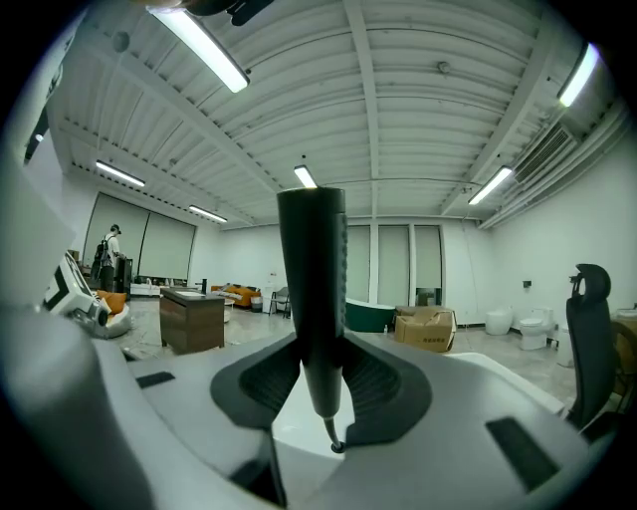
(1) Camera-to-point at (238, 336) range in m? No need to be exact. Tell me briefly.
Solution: 2.2 meters from the camera.
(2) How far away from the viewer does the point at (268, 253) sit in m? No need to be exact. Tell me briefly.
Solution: I'd estimate 4.4 meters.
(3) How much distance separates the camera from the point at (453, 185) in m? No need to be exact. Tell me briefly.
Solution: It's 2.2 meters away.
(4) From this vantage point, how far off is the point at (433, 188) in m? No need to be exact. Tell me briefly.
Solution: Estimated at 2.5 meters.
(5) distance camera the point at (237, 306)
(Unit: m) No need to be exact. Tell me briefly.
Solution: Depth: 3.9 meters.
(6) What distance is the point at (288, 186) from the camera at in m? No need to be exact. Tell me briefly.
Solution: Approximately 3.0 meters.
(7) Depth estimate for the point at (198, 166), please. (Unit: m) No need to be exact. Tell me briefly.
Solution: Somewhere near 2.1 meters.
